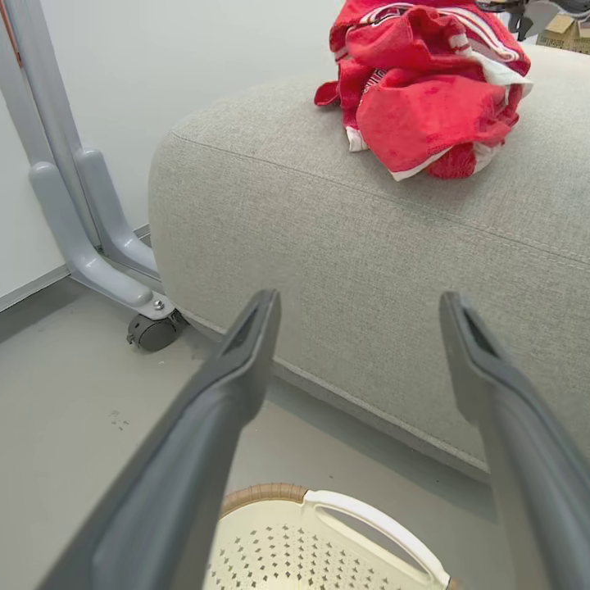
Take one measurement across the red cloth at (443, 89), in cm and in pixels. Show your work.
Actual size ≈ 19.5 cm
Edges: (318, 89), (528, 89)
Size in pixels = 528 − 318 = 210 px
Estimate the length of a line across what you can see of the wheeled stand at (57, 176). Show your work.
Actual size ≈ 10.5 cm
Edges: (33, 188), (102, 157)
Size in pixels = √((102 − 33)² + (188 − 157)²) = 76 px
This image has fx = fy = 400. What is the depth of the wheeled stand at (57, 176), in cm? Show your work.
Distance = focal length × actual size / size in pixels = 400 × 10.5 / 76 = 55.3 cm
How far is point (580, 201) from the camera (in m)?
0.300
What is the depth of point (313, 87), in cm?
45.8
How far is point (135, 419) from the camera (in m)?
0.502
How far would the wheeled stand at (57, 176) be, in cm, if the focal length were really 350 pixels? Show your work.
Distance = focal length × actual size / size in pixels = 350 × 10.5 / 76 = 48.4 cm
